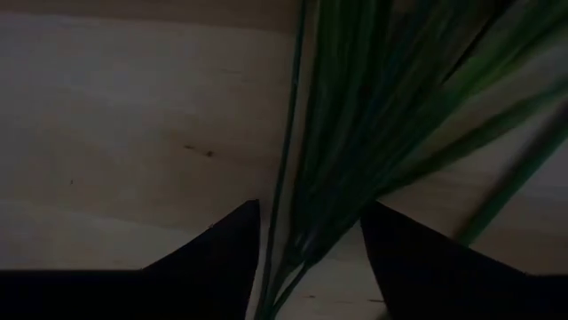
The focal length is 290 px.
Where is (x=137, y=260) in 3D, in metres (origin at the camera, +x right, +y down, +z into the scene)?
(-0.063, 0.042, 0.121)

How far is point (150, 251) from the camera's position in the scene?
12.0 cm

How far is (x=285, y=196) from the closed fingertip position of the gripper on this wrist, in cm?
1.2

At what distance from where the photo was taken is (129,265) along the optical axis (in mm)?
122

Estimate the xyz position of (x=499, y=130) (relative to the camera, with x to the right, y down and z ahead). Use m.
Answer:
(0.076, -0.011, 0.102)

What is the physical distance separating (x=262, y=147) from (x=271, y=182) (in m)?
0.014

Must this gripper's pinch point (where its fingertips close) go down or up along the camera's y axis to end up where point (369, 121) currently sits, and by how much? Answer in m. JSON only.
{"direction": "up", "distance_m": 0.032}

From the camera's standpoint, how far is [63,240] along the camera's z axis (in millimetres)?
120

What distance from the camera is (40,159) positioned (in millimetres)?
110

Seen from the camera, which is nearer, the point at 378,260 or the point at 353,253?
the point at 378,260

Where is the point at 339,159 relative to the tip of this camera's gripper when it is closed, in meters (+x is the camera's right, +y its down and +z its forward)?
(0.008, -0.019, -0.005)

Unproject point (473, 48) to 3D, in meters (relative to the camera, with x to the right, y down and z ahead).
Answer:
(0.062, -0.037, 0.095)

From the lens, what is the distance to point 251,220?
0.286ft

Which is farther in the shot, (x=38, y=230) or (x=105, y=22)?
(x=38, y=230)

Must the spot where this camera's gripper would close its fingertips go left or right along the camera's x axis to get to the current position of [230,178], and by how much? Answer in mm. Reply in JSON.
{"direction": "left", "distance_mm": 32}

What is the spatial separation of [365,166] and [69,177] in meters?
0.113

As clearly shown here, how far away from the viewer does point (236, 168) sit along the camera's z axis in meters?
0.109

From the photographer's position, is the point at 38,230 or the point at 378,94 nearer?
the point at 378,94

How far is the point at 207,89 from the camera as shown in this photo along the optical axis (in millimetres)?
101

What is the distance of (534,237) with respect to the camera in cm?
11.2

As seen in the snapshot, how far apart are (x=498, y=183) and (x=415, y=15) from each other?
68mm

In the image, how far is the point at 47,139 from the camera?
0.354 ft

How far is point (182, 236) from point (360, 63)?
0.309ft

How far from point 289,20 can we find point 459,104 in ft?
0.212
